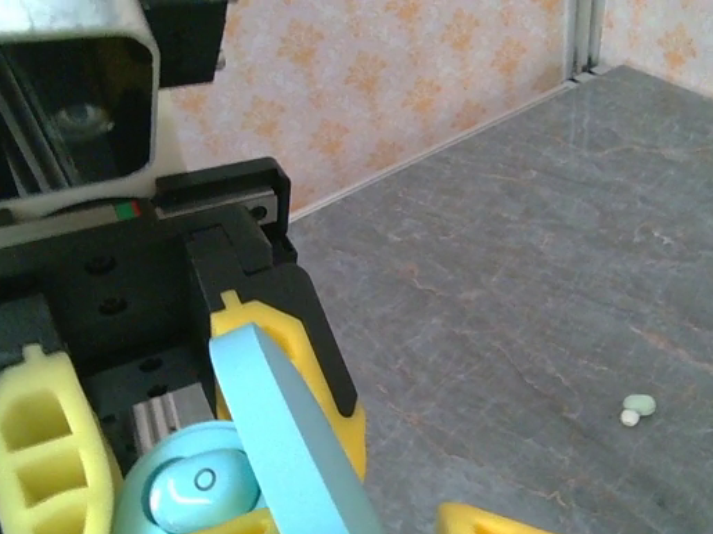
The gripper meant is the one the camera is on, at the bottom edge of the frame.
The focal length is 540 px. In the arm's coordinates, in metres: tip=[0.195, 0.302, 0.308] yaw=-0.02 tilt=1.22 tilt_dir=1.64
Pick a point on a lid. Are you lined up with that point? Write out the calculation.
Lid: at (309, 483)
Spot straight below the gripper: (371, 529)
Offset right in the image ≈ -0.003 m
Offset up in the image ≈ -0.003 m
Image right, in the arm's axes = (cos(yaw), sin(yaw)) = (cos(-0.02), sin(-0.02)) = (1.000, -0.020)
Image up, in the arm's axes = (-sin(yaw), cos(yaw)) = (0.020, 1.000)
Move = offset right * image right + offset up * image up = -0.003 * (1.000, -0.020) + (-0.003) * (0.020, 1.000) = (-0.003, -0.003) m
Goal = tip + move = (0.195, 0.302) + (-0.003, -0.003) = (0.192, 0.299) m
Length of the move = sqrt((-0.003)^2 + (-0.003)^2) = 0.004 m
Lined up (within 0.02 m)? 0.004 < 0.02, so yes
